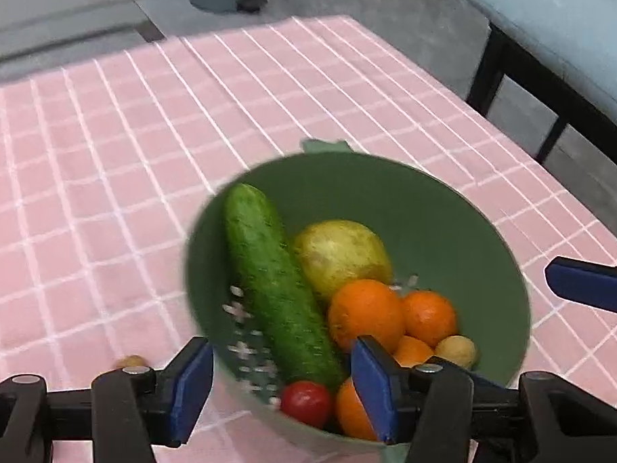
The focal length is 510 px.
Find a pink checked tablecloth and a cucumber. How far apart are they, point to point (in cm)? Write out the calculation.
Pink checked tablecloth: at (9, 196), depth ≈ 37.8 cm
Cucumber: at (280, 289), depth ≈ 27.6 cm
Gap across the image ≈ 23.6 cm
Depth gap = 37.8 − 27.6 = 10.2 cm
Total distance = √(gap across the image² + depth gap²) = √(23.6² + 10.2²) = 25.7 cm
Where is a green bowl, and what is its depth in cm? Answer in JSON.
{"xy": [442, 209], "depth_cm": 32.5}
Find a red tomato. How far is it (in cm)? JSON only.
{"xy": [305, 401], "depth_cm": 24.3}
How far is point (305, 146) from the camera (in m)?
0.331
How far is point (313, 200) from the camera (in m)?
0.338
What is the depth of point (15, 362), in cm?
28.5
